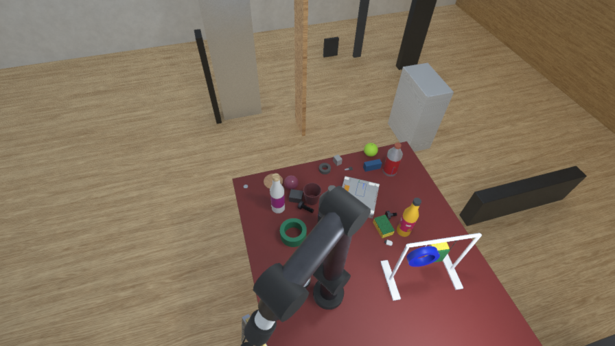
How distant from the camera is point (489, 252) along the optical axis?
7.790 feet

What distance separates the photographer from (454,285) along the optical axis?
53.43 inches

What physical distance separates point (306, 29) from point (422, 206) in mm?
1402

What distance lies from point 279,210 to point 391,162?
571 mm

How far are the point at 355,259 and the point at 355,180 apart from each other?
0.388 metres

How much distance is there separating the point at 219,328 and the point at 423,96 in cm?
206.0

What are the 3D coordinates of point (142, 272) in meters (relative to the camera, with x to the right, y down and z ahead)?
(-1.068, 0.642, 2.239)

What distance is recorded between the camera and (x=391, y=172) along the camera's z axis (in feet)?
5.530

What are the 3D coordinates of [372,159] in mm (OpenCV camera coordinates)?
(333, -69, 1778)

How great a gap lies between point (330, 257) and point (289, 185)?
626 millimetres

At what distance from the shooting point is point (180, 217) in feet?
8.202

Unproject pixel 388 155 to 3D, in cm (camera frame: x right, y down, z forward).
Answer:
(37.9, -8.2, 162.8)

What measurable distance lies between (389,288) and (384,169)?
0.590m

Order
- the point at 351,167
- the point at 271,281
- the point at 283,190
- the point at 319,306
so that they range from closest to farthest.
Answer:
1. the point at 271,281
2. the point at 319,306
3. the point at 283,190
4. the point at 351,167

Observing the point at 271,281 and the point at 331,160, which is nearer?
the point at 271,281

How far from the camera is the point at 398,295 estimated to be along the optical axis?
4.351 feet

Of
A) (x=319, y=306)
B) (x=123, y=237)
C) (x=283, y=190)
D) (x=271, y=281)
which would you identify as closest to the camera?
(x=271, y=281)

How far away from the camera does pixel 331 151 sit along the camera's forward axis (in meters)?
2.941

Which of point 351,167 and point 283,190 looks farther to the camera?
point 351,167

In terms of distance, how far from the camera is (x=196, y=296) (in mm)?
2149

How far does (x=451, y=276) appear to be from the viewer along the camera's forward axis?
137.9 cm

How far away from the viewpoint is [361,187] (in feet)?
5.330

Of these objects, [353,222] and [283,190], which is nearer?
[353,222]
